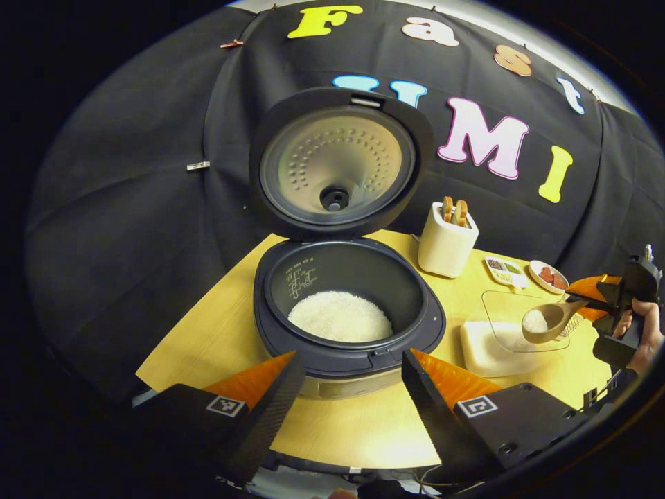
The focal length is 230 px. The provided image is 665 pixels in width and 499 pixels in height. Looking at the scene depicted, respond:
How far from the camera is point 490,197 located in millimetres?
656

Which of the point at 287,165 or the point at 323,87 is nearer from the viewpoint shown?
the point at 323,87

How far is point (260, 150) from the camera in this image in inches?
8.39

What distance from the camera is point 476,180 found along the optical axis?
64.6cm

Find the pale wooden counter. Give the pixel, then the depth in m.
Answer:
(237, 326), 0.364 m

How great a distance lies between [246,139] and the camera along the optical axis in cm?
73.1

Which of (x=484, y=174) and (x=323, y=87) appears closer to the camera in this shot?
(x=323, y=87)

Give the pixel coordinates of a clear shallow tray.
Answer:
[512, 329]

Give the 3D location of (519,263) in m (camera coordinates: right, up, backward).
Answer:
(0.708, -0.058, -0.621)

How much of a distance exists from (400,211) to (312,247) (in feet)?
0.500

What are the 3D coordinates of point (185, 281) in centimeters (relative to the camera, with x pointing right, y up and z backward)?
(-61.0, -14.1, -75.6)

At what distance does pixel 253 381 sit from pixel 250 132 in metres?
0.911

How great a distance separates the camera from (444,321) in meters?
0.225

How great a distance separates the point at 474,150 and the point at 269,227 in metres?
0.744

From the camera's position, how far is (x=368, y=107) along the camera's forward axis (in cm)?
18.6

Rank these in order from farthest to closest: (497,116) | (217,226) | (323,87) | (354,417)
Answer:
(217,226) > (497,116) > (354,417) > (323,87)

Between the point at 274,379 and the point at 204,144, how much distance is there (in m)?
0.954

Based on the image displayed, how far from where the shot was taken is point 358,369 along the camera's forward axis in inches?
6.94

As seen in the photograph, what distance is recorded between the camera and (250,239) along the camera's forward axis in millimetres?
970
